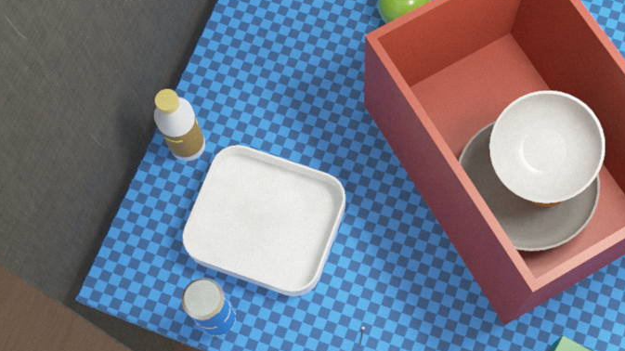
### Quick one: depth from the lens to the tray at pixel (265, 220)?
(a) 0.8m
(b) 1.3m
(b)

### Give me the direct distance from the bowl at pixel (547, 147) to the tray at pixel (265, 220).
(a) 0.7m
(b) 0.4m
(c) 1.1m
(b)

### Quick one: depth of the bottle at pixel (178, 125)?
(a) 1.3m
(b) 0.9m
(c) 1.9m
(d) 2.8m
(a)

